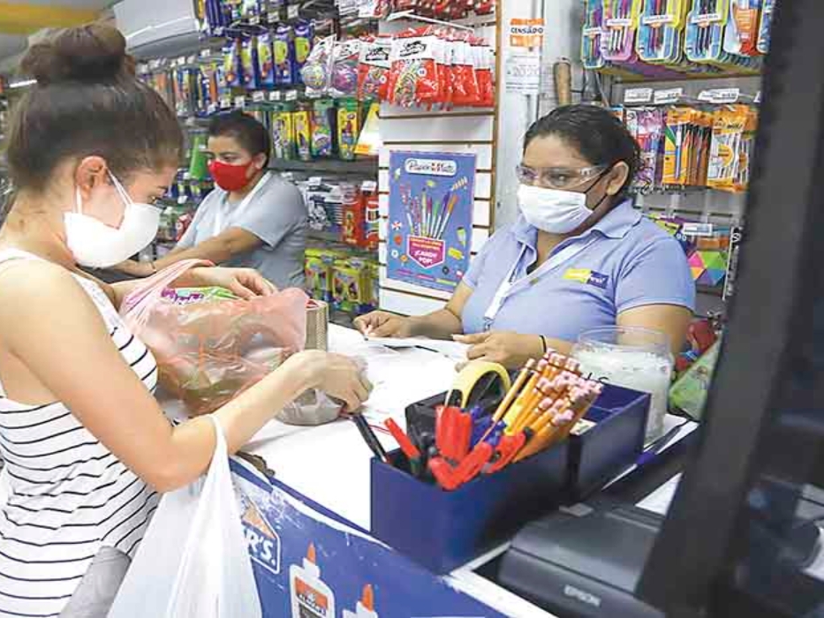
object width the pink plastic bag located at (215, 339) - 0.26 m.
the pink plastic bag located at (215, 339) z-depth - 1.29 m.
